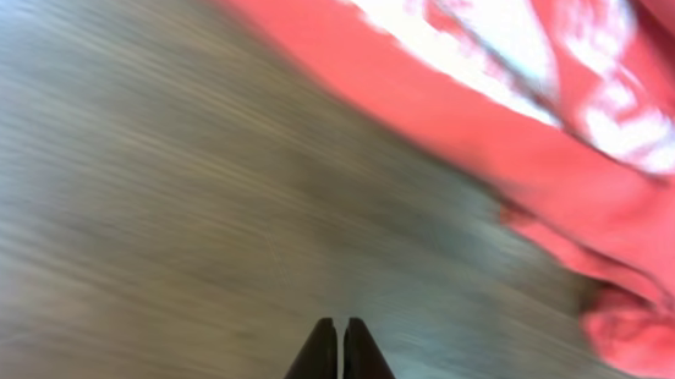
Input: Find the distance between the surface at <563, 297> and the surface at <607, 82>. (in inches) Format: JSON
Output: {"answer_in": 4.0}
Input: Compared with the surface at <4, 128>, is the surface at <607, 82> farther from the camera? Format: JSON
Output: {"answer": true}
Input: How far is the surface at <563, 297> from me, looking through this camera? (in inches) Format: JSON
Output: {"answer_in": 7.4}
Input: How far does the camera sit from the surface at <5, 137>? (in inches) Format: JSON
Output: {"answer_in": 4.6}
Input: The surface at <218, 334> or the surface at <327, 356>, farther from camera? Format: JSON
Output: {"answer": "surface at <218, 334>"}
